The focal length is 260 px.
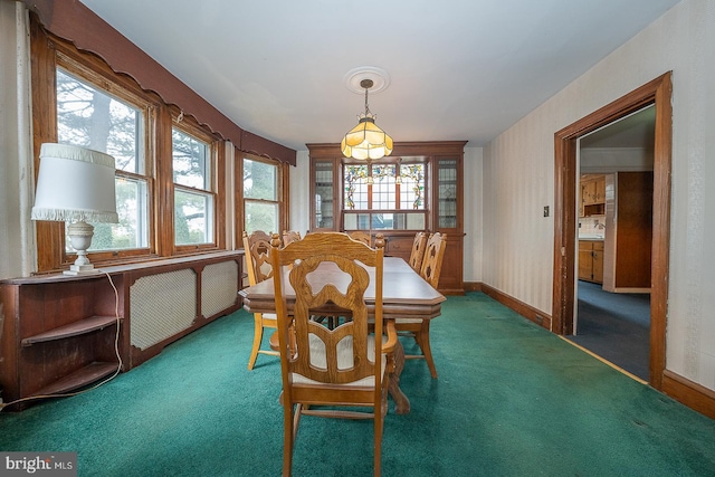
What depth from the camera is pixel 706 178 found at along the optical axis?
1486mm

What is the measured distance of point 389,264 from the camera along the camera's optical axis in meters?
2.40

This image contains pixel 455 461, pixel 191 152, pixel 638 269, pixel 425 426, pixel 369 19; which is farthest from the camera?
pixel 638 269

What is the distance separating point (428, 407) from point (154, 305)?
2.19 m

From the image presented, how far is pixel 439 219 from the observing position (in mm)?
4367

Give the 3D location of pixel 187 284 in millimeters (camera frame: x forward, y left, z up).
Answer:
(2531, 1629, -438)

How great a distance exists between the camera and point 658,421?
1414 millimetres

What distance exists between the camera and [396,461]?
116 cm

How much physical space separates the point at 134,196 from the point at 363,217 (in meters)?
3.06

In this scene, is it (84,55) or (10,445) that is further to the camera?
(84,55)

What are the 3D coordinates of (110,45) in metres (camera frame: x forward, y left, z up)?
(1.85, 1.73, 1.35)

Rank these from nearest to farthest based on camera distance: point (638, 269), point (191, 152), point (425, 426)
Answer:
1. point (425, 426)
2. point (191, 152)
3. point (638, 269)

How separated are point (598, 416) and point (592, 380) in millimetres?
456

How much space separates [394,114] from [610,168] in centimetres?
426

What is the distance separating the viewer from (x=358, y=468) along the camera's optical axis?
3.72 feet

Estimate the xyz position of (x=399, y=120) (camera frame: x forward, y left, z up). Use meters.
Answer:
(3.36, -0.53, 1.50)

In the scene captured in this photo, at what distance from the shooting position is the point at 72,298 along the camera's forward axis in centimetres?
178

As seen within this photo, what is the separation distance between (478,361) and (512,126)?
3105mm

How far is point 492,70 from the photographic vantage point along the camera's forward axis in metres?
2.32

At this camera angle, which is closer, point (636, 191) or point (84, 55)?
point (84, 55)

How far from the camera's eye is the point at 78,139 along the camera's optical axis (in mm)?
1898

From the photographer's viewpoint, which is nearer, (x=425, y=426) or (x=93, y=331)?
(x=425, y=426)

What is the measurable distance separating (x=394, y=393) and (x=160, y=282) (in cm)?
204
